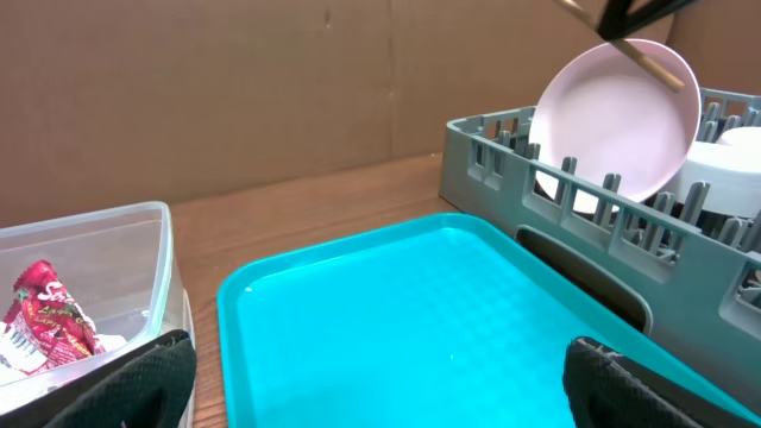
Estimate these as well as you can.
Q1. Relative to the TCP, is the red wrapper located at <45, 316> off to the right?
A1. No.

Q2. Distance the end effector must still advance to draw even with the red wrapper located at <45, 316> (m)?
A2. About 0.118 meters.

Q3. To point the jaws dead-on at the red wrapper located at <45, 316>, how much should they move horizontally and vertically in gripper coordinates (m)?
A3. Left by 0.213 meters, down by 0.093 meters.

